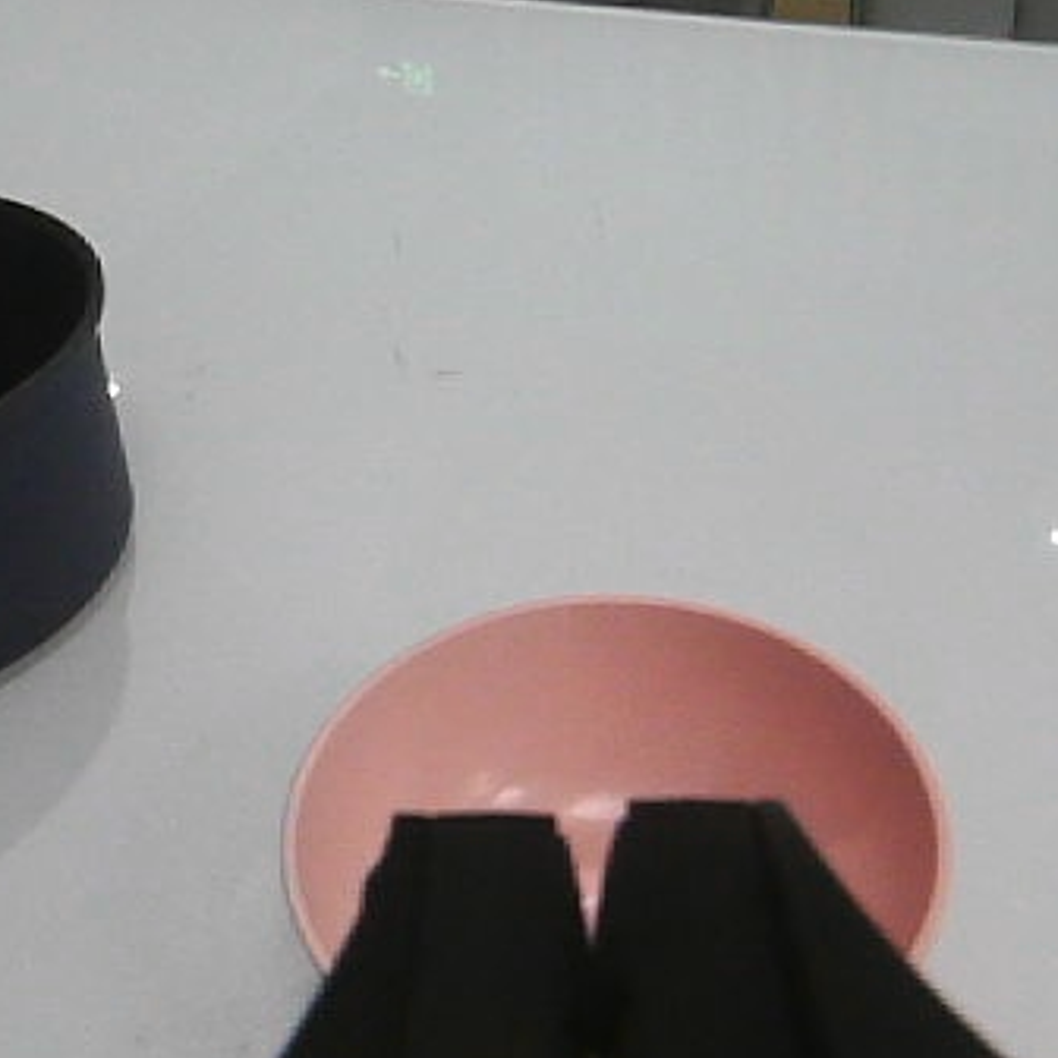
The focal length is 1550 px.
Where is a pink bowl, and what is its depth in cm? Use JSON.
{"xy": [558, 706], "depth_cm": 37.2}
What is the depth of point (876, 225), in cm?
64.8
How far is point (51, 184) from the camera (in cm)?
69.9
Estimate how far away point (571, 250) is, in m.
0.637
